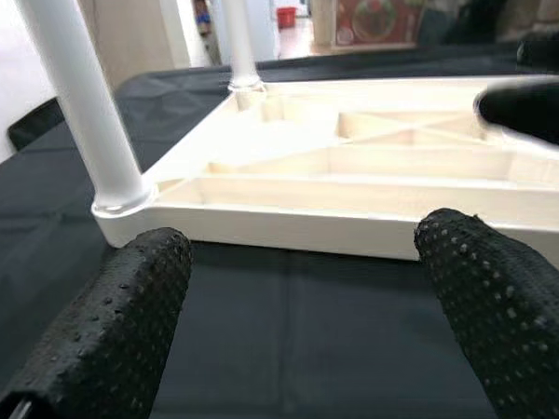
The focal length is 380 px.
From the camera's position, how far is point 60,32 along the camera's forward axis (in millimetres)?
230

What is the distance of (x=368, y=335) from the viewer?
0.661 ft

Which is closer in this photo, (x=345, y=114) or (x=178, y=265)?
(x=178, y=265)

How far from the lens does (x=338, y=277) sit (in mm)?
240

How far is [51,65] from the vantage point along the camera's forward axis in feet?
0.785

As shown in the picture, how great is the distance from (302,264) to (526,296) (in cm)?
19.3

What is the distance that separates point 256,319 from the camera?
21.8 cm

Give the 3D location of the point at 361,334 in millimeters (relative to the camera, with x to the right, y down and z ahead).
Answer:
(44, 67, 202)

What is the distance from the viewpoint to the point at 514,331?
65mm

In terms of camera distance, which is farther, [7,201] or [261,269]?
[7,201]

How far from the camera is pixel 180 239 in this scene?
9.4 cm

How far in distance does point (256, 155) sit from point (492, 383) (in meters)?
0.353

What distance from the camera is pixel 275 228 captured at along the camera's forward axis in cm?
27.1

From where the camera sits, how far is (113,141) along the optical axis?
273 millimetres

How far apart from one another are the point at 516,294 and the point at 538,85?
13.9 centimetres

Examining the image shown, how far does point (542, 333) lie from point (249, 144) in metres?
0.395

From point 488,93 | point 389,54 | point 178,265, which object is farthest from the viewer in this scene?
point 389,54

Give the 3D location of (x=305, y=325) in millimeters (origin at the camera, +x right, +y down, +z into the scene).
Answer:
(14, 64, 211)

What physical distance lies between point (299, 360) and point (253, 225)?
0.108 m

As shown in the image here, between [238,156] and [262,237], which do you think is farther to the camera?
[238,156]

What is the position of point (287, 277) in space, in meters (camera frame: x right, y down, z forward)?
(0.005, 0.043, 0.245)

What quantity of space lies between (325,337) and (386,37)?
816 mm

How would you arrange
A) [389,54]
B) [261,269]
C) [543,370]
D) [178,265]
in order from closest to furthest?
1. [543,370]
2. [178,265]
3. [261,269]
4. [389,54]
